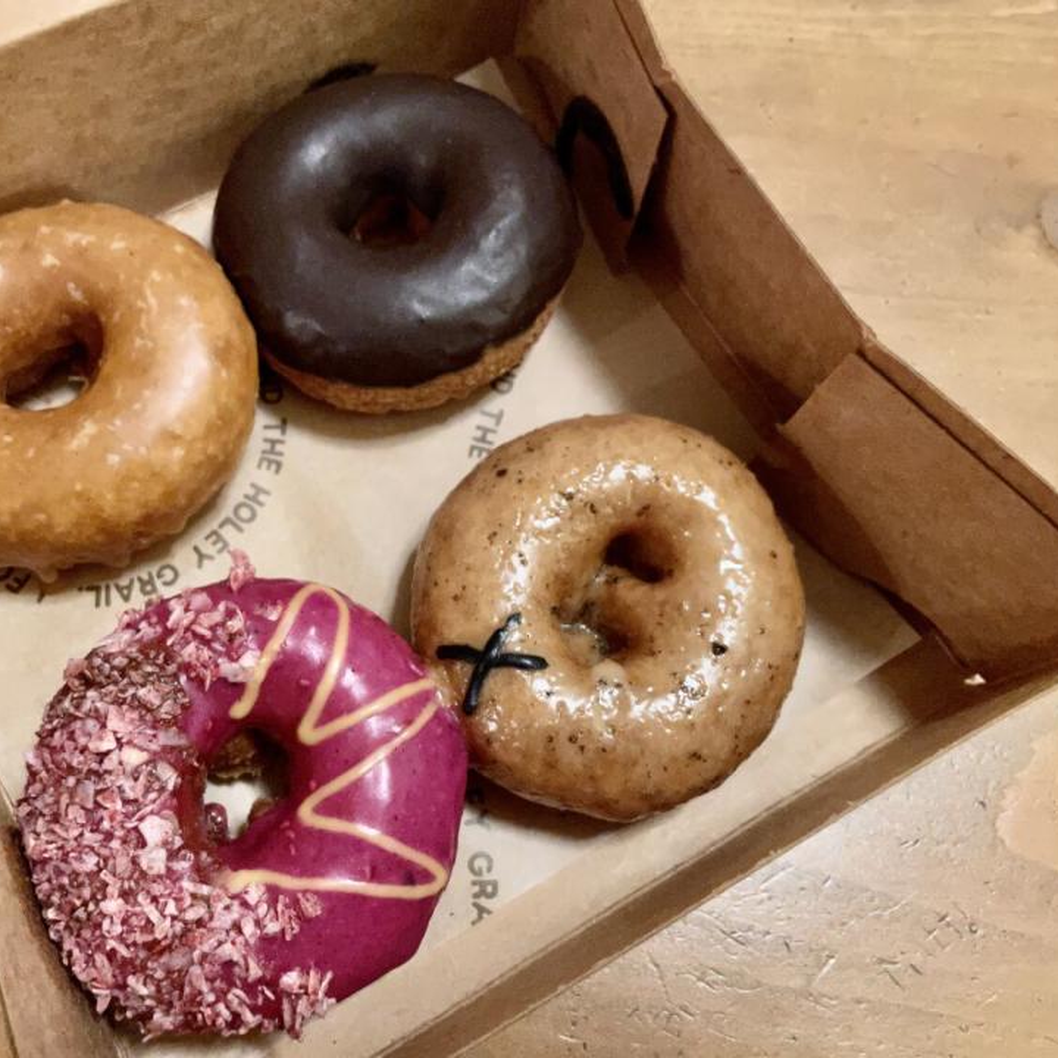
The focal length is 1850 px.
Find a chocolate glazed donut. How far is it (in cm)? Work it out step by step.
Location: (413, 276)
Edges: (213, 238), (578, 238)
Size in pixels = 578 − 213 = 365 px
Real size ≈ 7.8 cm
Distance = focal length × real size / size in pixels = 1850 × 7.8 / 365 = 39.5 cm
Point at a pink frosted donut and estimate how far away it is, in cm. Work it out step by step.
Location: (291, 860)
Edges: (115, 1014), (362, 609)
Size in pixels = √((362 − 115)² + (1014 − 609)²) = 474 px
Real size ≈ 9.1 cm
Distance = focal length × real size / size in pixels = 1850 × 9.1 / 474 = 35.5 cm
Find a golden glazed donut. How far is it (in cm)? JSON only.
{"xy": [85, 440], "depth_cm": 37.2}
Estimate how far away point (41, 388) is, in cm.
41.7
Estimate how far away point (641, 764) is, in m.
0.368
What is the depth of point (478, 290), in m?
0.388
